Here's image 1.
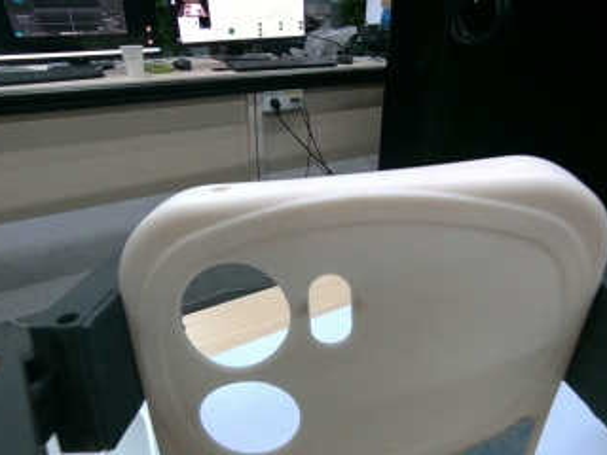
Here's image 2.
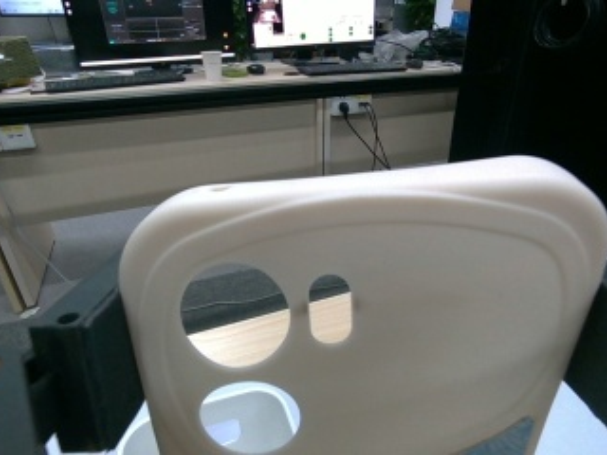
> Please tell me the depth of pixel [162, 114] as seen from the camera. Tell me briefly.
Somewhere near 1.456 m.
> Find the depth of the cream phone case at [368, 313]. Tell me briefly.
Depth: 0.073 m.
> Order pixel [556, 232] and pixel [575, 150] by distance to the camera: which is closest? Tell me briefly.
Pixel [556, 232].
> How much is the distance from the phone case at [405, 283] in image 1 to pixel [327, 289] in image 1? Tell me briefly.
Estimated: 0.470 m.
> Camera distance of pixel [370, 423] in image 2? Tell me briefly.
Somewhere near 0.082 m.
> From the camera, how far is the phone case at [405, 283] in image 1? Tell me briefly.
0.072 m or so.
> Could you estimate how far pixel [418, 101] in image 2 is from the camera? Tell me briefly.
Looks like 1.755 m.
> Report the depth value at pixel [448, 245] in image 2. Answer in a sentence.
That's 0.069 m.
